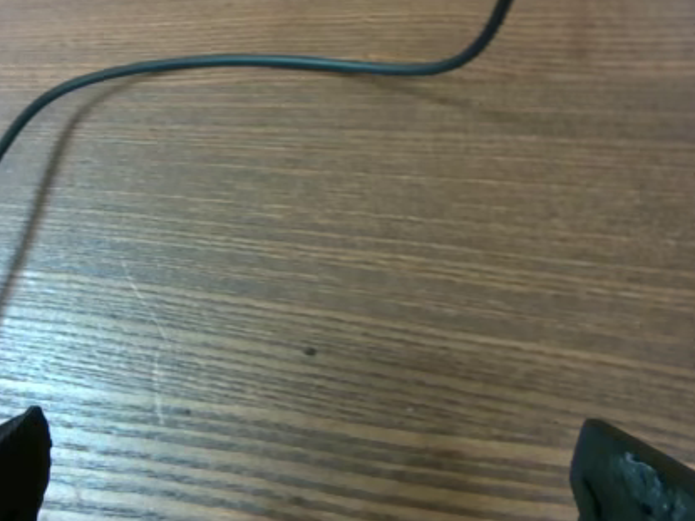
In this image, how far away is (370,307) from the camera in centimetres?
15.1

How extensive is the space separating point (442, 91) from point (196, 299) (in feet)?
0.35

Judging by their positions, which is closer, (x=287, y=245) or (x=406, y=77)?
(x=287, y=245)

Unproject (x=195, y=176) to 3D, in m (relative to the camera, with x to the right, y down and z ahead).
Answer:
(-0.052, -0.028, 0.180)

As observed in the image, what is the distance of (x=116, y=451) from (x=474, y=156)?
5.26 inches

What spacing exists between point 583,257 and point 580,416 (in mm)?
43

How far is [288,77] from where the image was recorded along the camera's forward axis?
0.649ft

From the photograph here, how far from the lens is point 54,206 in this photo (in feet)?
0.59

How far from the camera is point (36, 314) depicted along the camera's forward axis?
0.16 meters

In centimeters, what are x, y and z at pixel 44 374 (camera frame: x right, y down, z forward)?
(-8.7, 3.3, 15.1)

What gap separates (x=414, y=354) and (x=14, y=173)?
15.7 centimetres

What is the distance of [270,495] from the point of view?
0.13 m

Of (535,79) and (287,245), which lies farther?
(535,79)

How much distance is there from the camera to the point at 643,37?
18.9 centimetres

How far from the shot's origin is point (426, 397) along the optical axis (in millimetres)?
138

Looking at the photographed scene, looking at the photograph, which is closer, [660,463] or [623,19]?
[660,463]

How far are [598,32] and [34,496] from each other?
211mm

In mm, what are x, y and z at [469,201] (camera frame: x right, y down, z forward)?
(36, -18, 164)

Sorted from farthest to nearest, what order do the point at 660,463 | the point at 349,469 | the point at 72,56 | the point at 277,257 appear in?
the point at 72,56 → the point at 277,257 → the point at 349,469 → the point at 660,463

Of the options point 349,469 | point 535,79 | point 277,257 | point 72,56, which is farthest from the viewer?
point 72,56

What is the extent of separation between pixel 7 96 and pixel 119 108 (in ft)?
0.18

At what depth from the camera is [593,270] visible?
0.15m

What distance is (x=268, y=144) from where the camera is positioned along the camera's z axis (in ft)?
0.60
